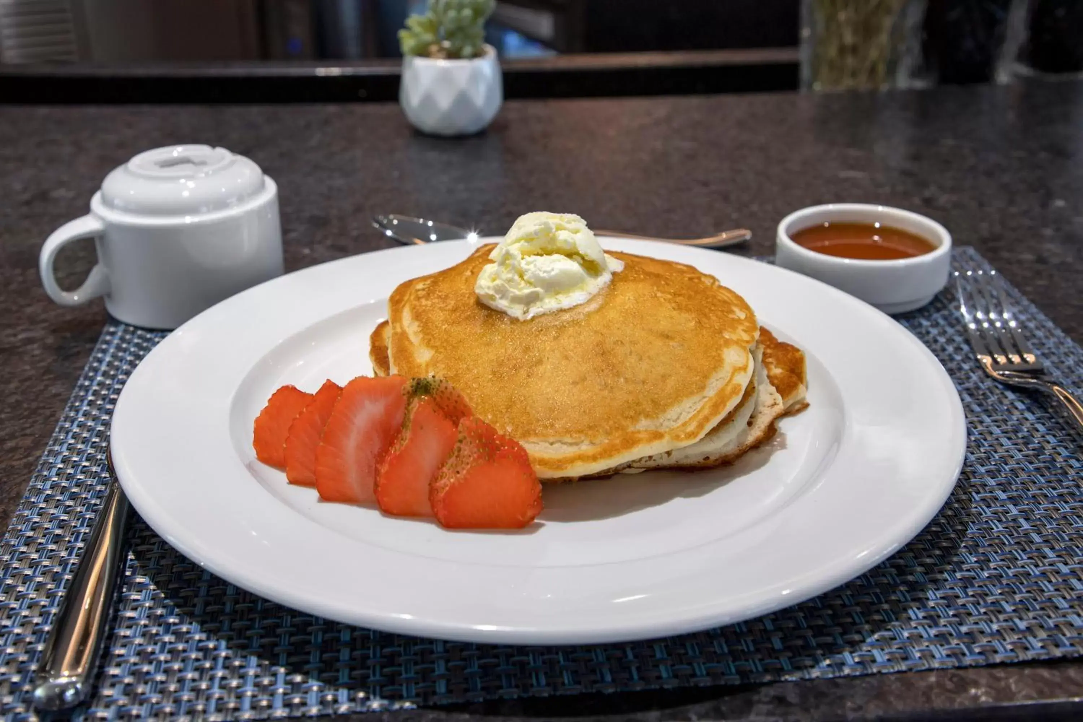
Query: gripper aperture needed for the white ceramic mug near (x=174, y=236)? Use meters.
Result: ~0.072 meters.
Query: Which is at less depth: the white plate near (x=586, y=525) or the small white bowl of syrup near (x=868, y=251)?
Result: The white plate.
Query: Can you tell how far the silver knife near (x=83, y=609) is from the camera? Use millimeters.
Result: ~444 millimeters.
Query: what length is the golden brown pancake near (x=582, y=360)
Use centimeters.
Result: ~13.9 centimeters.
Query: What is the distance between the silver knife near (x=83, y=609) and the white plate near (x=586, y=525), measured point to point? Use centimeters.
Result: ~16.4 centimeters.
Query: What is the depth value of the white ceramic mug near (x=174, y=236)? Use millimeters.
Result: ~612 millimeters.
